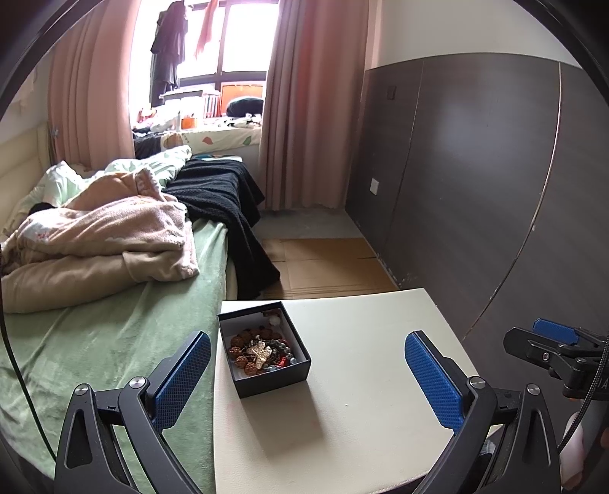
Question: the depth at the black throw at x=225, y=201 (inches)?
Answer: Depth: 28.2 inches.

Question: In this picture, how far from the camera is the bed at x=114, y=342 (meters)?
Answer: About 0.288 meters.

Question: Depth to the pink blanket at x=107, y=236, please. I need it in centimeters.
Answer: I'd say 37.6 centimeters.

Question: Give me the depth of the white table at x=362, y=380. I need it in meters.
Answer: It's 0.311 meters away.

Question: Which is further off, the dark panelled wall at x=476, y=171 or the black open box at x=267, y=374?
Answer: The dark panelled wall is the more distant one.

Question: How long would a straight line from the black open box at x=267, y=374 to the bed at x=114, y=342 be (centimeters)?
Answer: About 28.8 centimeters, straight-line.

